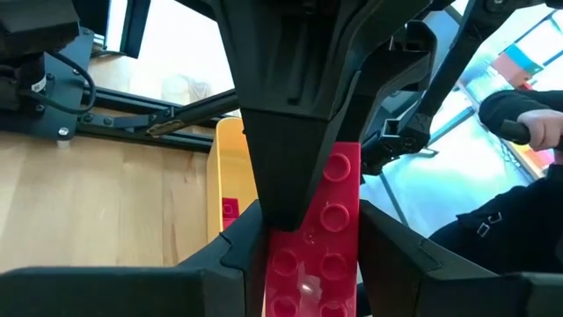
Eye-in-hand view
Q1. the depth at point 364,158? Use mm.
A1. 645

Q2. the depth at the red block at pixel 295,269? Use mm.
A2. 96

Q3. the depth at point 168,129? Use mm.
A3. 390

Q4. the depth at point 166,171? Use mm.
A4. 400

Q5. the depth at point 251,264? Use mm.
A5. 66

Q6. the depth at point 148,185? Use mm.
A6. 373

